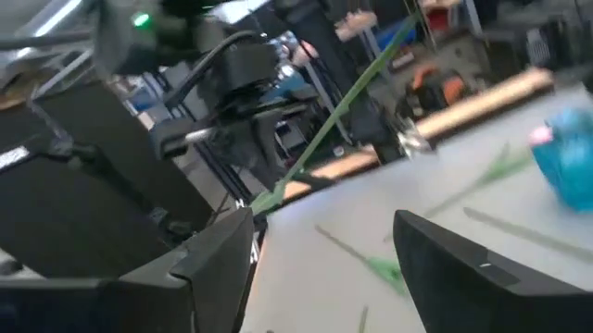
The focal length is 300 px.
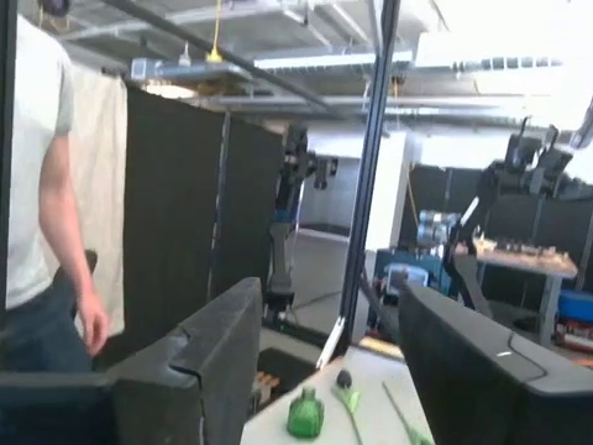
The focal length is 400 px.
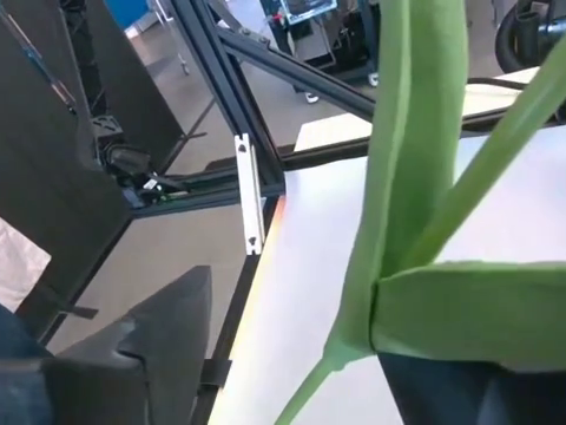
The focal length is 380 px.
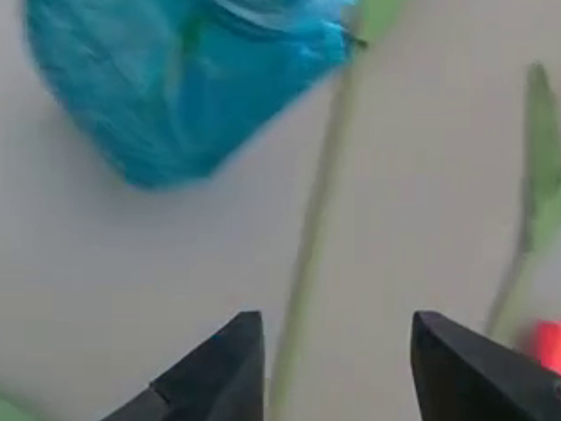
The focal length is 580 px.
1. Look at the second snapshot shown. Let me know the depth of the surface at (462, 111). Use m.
4.51 m
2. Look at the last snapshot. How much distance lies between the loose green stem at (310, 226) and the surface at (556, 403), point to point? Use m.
0.19 m
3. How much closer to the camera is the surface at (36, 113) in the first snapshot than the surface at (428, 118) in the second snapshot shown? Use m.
2.98 m
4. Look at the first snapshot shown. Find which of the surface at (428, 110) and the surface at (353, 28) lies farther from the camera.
The surface at (353, 28)
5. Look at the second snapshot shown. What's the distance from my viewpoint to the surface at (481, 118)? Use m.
4.71 m
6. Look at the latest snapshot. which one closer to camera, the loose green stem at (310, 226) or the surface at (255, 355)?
The surface at (255, 355)
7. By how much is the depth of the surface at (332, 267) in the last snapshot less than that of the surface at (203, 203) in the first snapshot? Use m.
2.94 m
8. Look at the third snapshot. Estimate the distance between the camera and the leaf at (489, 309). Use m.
0.06 m
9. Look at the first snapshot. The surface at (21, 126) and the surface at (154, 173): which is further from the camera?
The surface at (154, 173)
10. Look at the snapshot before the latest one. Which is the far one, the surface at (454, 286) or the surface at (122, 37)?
The surface at (122, 37)
